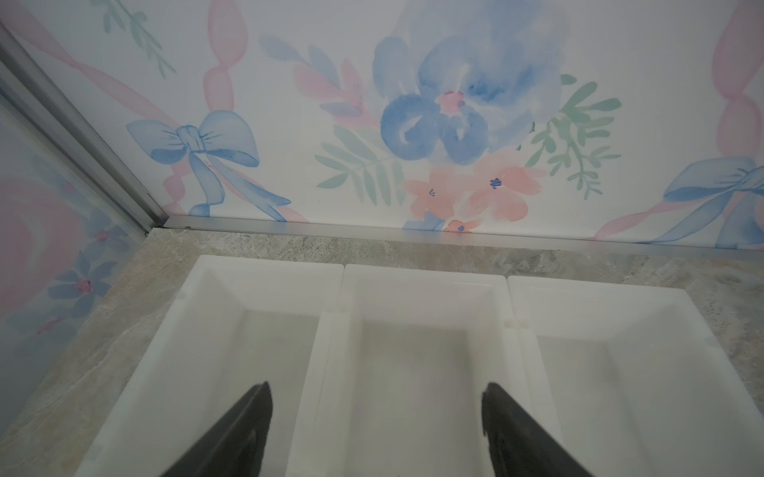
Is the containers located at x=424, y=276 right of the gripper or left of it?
Right.
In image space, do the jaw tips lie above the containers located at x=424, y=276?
No.
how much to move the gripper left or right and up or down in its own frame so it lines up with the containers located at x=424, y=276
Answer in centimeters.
3.8 centimeters right, then 2.5 centimeters down.
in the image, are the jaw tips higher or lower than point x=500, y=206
Lower.
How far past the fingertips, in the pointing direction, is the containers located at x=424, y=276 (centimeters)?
11.1 centimeters.
